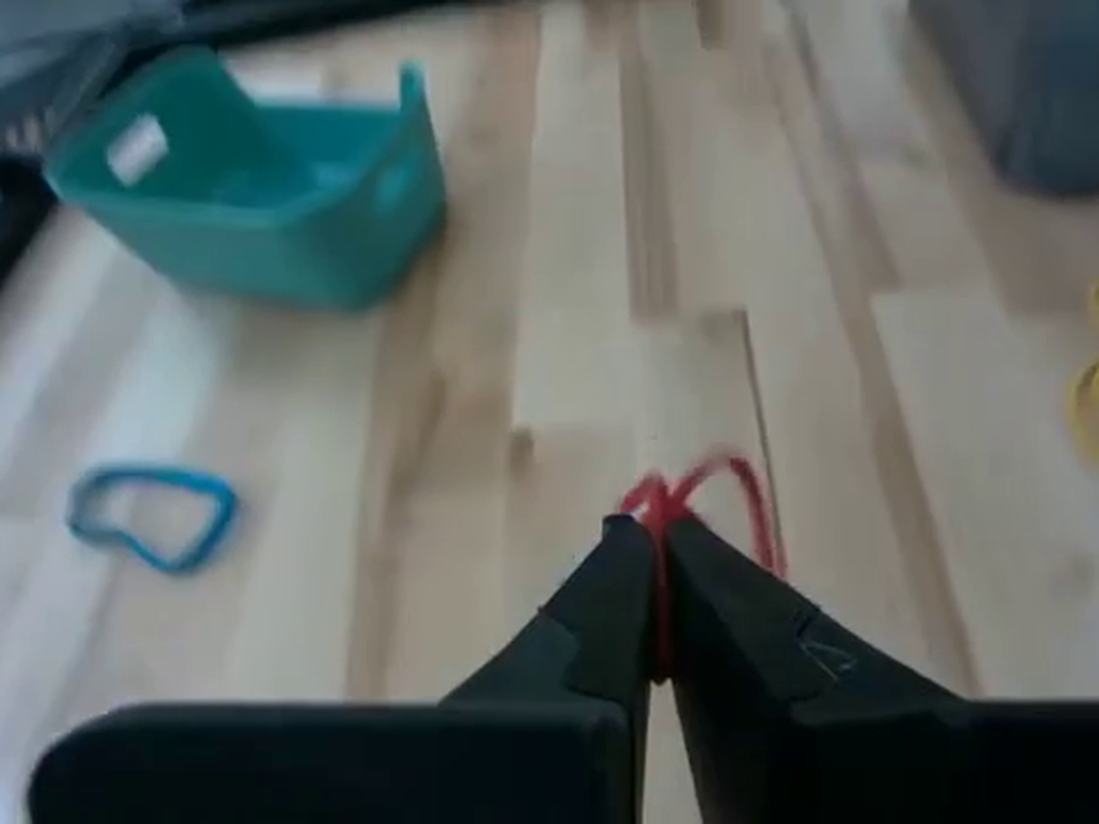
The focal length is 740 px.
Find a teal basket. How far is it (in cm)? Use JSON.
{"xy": [230, 230], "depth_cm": 27.4}
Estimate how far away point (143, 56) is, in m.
0.477
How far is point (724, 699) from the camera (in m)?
0.072
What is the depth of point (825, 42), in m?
0.367
